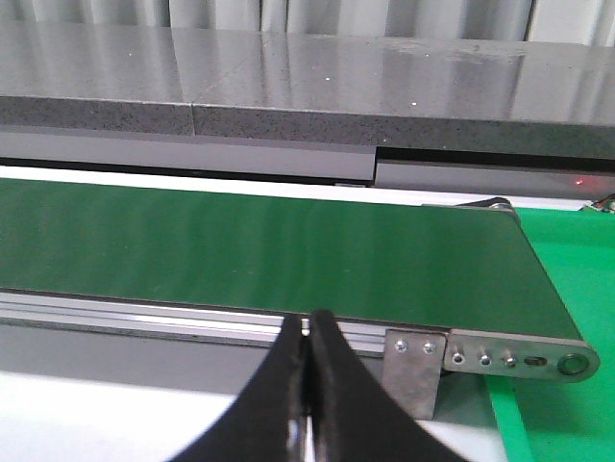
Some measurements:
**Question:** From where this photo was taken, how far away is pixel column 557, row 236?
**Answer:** 47.5 centimeters

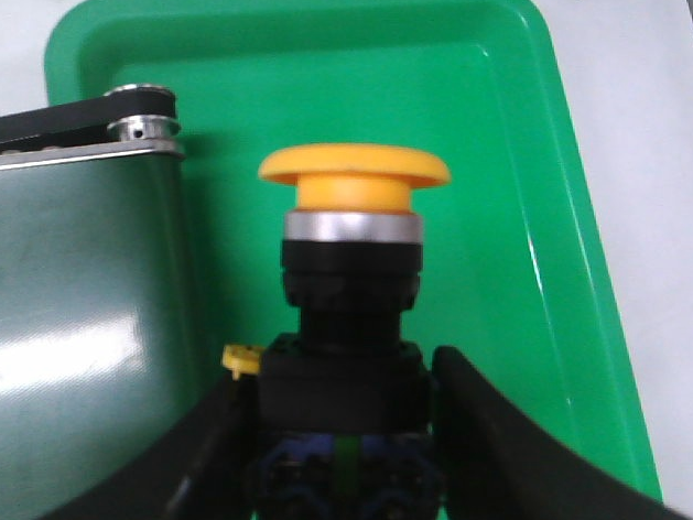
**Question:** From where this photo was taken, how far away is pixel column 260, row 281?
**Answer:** 27.4 centimeters

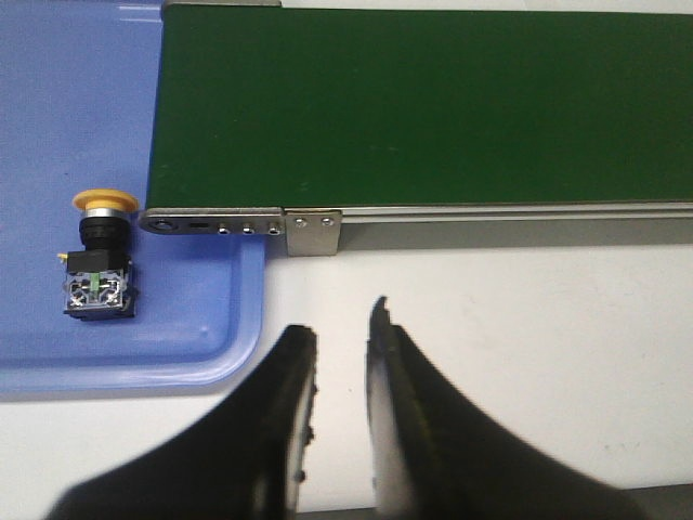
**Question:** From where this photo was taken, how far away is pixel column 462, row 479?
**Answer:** 6.1 centimeters

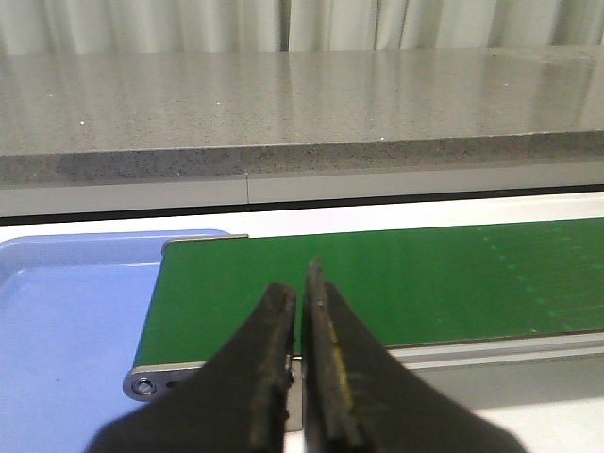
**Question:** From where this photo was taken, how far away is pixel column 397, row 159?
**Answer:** 60.6 centimeters

